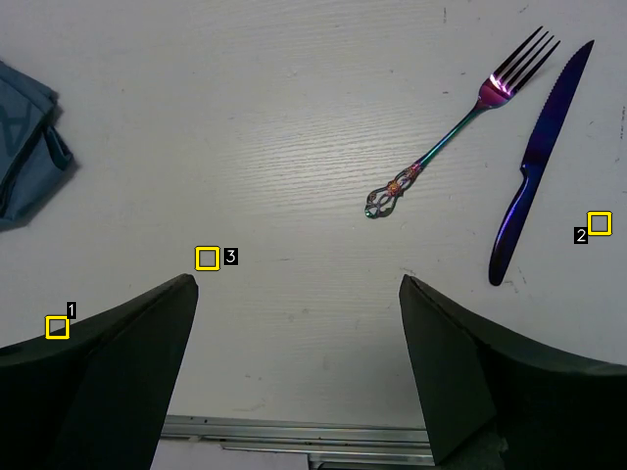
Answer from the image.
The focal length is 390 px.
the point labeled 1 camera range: 42 centimeters.
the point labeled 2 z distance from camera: 31 centimeters.
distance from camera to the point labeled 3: 38 centimeters.
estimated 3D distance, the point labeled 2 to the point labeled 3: 35 centimeters.
